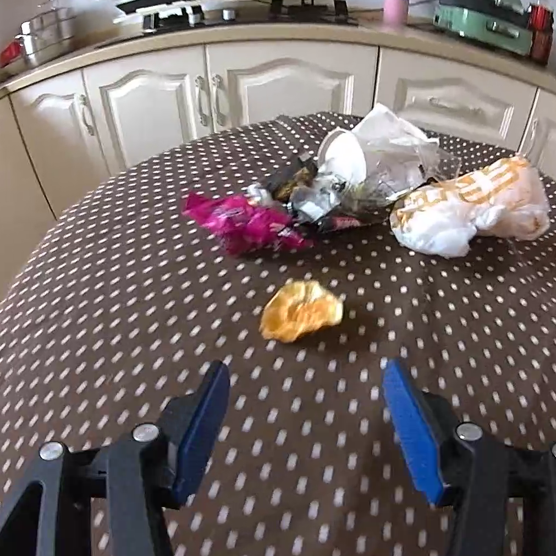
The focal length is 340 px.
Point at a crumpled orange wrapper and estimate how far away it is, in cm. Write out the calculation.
Location: (301, 318)
Edge pixels: (260, 322), (333, 294)
Size in the image = √((333 - 260)² + (322 - 294)²) = 78 px
Actual size ≈ 4.1 cm
Depth = focal length · actual size / size in the image = 340 · 4.1 / 78 = 17.9 cm
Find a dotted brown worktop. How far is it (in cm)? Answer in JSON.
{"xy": [495, 353], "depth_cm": 16.4}
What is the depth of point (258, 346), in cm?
16.9
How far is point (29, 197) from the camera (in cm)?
95.9
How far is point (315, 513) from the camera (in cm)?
11.4
